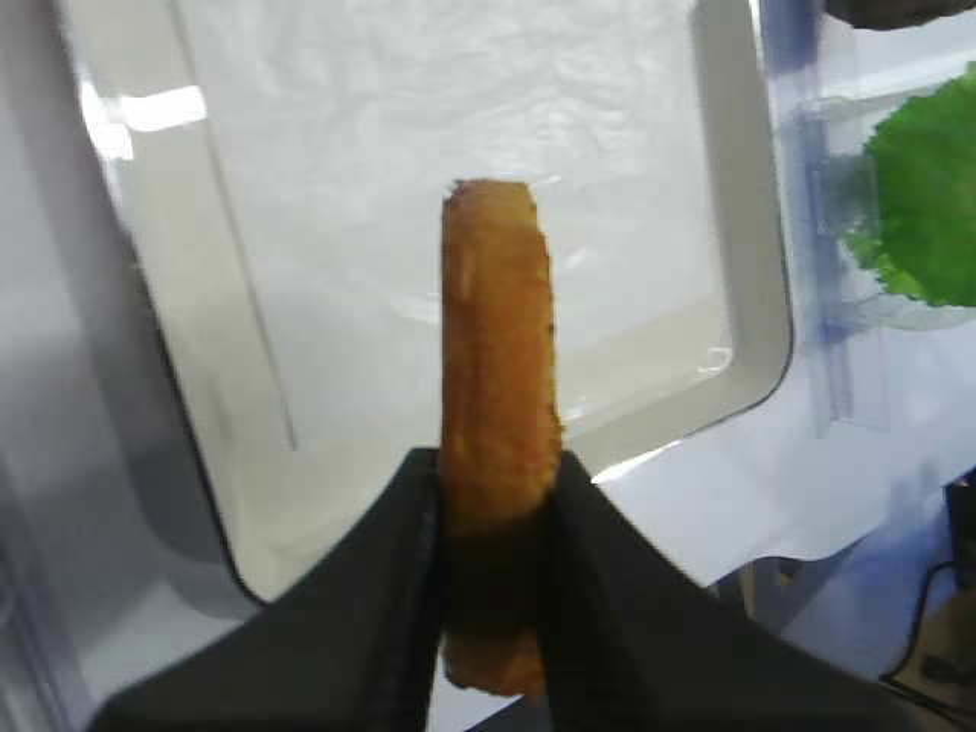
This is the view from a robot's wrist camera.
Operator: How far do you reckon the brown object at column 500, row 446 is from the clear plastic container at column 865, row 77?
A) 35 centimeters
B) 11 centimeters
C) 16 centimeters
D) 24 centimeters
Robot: A
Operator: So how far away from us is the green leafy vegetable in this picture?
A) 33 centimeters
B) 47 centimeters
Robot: A
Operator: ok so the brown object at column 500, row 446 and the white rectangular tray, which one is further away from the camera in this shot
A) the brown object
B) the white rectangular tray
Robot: B
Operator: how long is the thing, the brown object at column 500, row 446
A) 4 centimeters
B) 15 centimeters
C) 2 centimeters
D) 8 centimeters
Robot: D
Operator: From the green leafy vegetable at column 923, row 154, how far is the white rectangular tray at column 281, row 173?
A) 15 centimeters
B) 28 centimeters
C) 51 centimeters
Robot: B
